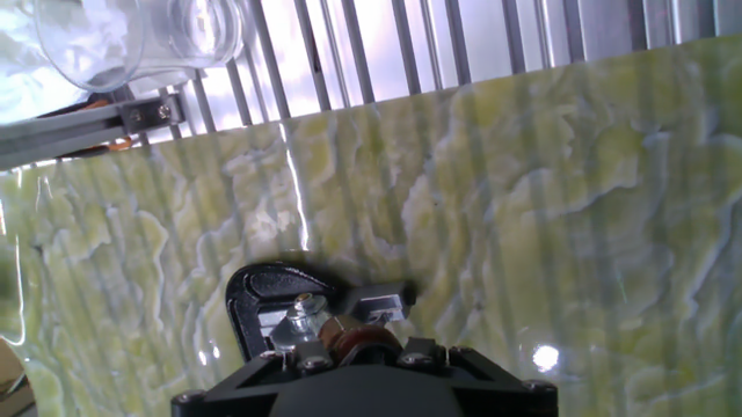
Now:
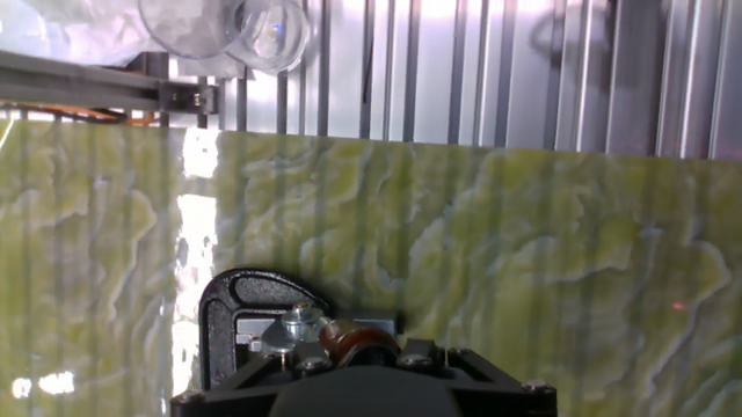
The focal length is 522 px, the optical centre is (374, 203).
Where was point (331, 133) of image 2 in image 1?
[293, 113]
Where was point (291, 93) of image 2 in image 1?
[244, 80]
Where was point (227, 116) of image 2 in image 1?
[195, 120]
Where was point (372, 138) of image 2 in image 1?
[334, 108]
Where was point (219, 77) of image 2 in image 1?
[175, 83]
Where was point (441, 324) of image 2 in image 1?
[452, 280]
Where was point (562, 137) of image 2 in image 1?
[531, 55]
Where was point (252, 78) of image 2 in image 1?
[204, 75]
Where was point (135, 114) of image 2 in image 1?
[117, 140]
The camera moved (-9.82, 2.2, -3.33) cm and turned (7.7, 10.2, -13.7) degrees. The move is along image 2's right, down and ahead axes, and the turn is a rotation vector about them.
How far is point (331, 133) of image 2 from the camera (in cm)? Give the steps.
Match in image 1: (293, 113)
Lens distortion: small
With the camera's turn undone = (293, 113) rotated by (-7.7, -10.2, 13.7) degrees = (213, 153)
Shift in x = 213 − 331 = -118 px
Pixels from centre = 213 − 374 = -161 px
Depth = (focal length × move right − pixels from centre × move ahead) ÷ shift = (522 × (-9.82) − (-161) × (-3.33)) ÷ (-118) = (-5126.04 − 536.13) ÷ (-118) = -5662.17 ÷ (-118) = 48.0 cm
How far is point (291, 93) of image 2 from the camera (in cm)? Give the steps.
Match in image 1: (244, 80)
Lens distortion: small
With the camera's turn undone = (244, 80) rotated by (-7.7, -10.2, 13.7) degrees = (172, 108)
Shift in x = 172 − 291 = -119 px
Pixels from centre = 172 − 374 = -202 px
Depth = (focal length × move right − pixels from centre × move ahead) ÷ shift = (522 × (-9.82) − (-202) × (-3.33)) ÷ (-119) = (-5126.04 − 672.66) ÷ (-119) = -5798.7 ÷ (-119) = 48.7 cm
